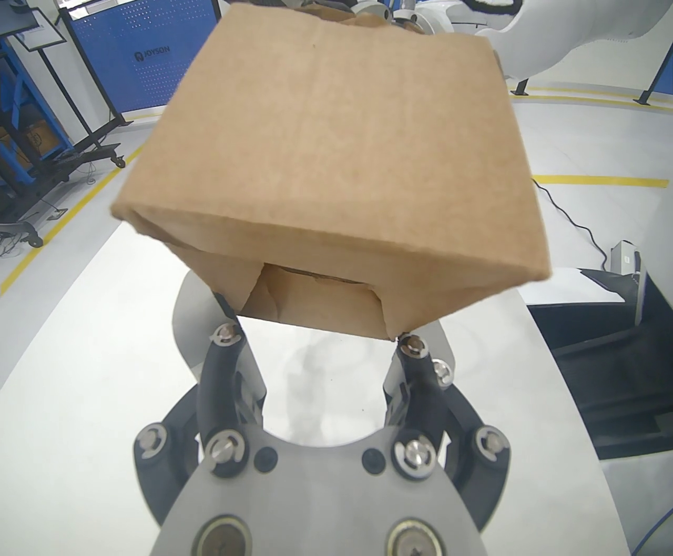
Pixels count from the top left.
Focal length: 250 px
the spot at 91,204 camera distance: 1.679 meters
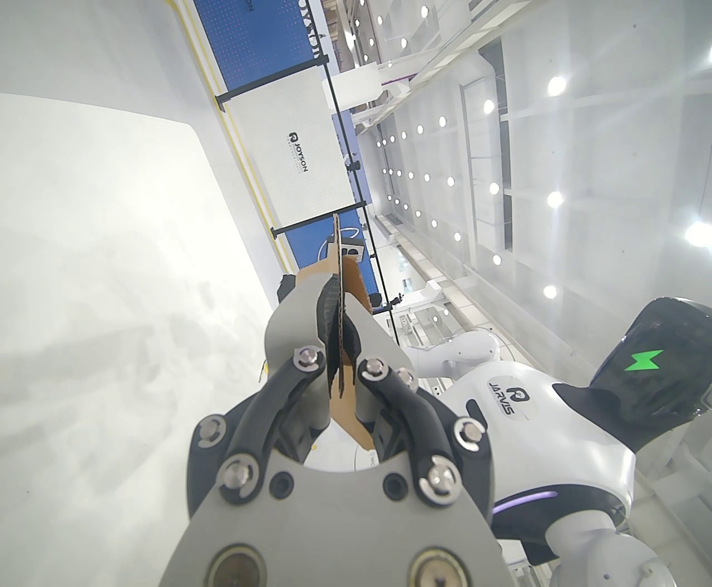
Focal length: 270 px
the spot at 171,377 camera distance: 0.382 meters
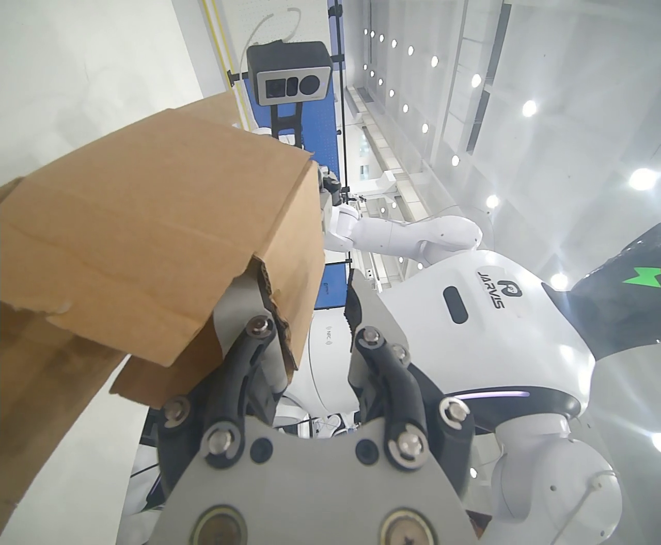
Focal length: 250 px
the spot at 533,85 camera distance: 3.385 meters
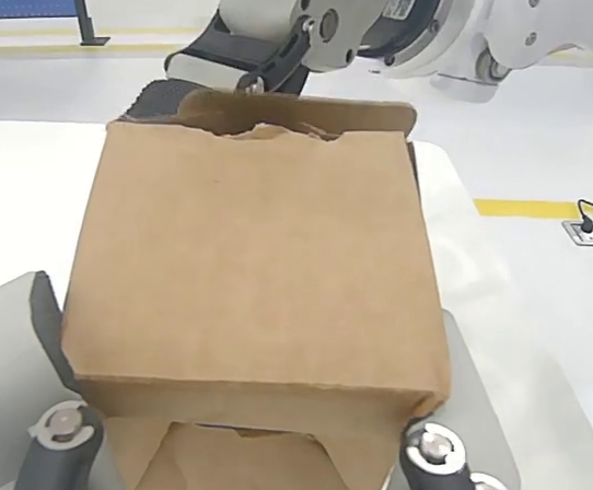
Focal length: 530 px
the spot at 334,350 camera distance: 0.100 meters
